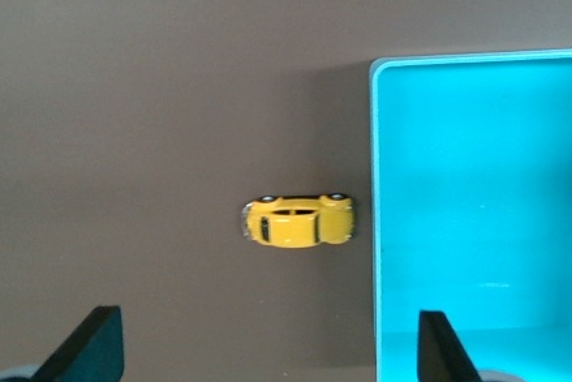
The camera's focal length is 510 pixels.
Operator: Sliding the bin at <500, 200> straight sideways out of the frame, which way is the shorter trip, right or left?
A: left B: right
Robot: B: right
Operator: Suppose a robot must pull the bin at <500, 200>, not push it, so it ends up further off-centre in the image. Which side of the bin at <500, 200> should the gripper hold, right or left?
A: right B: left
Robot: A: right
